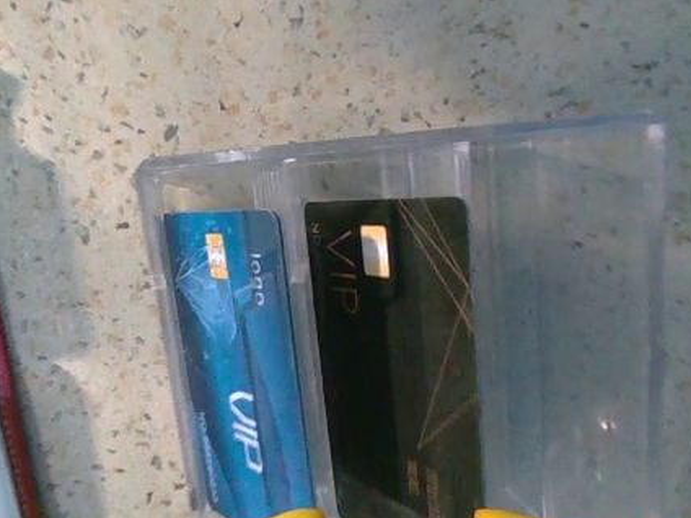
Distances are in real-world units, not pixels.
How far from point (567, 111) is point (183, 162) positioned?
104 millimetres

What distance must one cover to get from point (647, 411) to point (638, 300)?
0.109 ft

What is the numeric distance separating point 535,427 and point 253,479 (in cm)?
8.2

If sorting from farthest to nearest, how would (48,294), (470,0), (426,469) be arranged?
(48,294) > (470,0) > (426,469)

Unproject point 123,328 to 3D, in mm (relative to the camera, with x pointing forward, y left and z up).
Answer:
(189, 64, -20)

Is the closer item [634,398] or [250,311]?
[250,311]

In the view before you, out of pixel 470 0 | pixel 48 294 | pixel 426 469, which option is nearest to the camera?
pixel 426 469

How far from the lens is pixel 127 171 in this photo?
183 millimetres

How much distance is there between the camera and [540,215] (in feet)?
0.564

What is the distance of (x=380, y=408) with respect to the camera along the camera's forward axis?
0.141 m

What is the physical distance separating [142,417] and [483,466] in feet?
0.369

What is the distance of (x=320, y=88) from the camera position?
174 millimetres

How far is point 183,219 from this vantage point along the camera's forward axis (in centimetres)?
16.3

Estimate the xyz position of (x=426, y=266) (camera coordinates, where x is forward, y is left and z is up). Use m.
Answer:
(0.125, -0.016, -0.002)

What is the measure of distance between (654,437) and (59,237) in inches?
7.12

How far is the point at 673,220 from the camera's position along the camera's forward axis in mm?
169

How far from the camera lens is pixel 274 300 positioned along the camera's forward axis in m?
0.138

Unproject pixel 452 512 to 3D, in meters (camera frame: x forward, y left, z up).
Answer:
(0.130, -0.023, -0.053)

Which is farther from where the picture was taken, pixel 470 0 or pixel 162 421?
pixel 162 421

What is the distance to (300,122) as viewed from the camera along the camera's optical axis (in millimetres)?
175

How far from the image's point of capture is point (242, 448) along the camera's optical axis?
6.33 inches

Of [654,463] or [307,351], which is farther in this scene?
[654,463]

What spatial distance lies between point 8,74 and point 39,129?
1.6 cm
